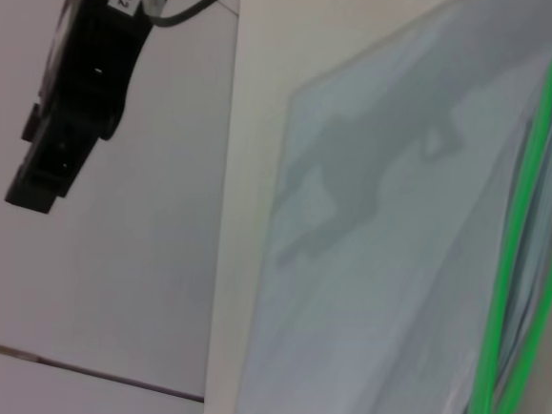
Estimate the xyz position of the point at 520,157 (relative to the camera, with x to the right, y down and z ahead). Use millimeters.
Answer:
(99, -20, 241)

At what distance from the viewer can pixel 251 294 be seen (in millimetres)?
389

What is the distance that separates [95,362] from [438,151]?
0.783ft

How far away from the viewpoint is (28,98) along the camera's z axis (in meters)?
0.40

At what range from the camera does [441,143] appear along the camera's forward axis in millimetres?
282

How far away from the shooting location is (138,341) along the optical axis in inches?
15.13

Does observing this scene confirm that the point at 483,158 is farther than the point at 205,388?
No

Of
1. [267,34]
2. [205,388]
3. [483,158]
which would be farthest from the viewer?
[267,34]

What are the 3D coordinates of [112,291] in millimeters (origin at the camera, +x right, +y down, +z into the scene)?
(-110, 56, 385)

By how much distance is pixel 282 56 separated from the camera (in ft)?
1.56

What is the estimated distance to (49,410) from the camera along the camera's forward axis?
1.083 ft

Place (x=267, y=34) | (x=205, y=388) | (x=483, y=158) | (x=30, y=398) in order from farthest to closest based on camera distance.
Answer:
(x=267, y=34) → (x=205, y=388) → (x=30, y=398) → (x=483, y=158)

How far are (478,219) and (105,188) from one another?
0.27 meters

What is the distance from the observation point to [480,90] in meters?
0.27

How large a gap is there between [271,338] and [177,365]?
85mm

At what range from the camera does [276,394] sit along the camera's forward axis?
33.0cm

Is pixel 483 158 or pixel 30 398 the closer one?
pixel 483 158

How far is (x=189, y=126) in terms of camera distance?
0.50 metres

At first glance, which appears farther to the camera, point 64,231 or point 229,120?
point 229,120

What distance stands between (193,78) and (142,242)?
18.0 cm

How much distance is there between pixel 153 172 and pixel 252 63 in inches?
5.89

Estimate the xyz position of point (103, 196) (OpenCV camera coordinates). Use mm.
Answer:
(-122, -7, 409)

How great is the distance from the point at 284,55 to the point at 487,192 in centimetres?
26.5
